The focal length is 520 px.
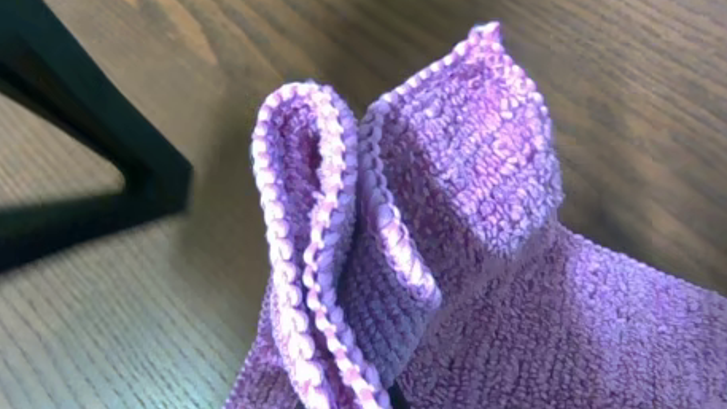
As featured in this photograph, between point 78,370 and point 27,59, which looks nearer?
point 27,59

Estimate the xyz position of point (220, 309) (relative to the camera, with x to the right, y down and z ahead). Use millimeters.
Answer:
(-54, 40, 192)

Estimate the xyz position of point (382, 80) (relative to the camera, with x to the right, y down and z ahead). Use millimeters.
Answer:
(8, -52, 221)

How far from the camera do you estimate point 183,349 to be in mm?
187

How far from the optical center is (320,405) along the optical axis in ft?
0.228

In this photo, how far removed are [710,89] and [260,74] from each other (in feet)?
0.591

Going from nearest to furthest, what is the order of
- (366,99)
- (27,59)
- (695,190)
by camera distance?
1. (27,59)
2. (695,190)
3. (366,99)

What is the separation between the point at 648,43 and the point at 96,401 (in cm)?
25.4

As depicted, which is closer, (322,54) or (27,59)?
(27,59)

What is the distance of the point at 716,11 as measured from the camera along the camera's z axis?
0.701 ft

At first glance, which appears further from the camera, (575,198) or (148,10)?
(148,10)

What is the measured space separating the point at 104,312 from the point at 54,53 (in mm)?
130

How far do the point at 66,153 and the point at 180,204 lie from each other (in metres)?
0.127

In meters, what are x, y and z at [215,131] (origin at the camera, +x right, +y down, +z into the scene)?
(-0.064, -0.031, 0.222)

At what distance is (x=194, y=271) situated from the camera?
0.199 metres

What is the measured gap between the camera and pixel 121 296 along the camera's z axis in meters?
0.198

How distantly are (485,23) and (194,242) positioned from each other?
6.00 inches

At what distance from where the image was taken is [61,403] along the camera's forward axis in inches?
7.28

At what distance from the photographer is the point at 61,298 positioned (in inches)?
7.91

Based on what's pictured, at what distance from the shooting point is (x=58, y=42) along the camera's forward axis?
0.096 metres

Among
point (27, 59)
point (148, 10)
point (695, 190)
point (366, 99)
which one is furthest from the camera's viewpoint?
point (148, 10)

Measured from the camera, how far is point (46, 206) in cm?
10.4

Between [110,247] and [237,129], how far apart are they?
0.235 ft
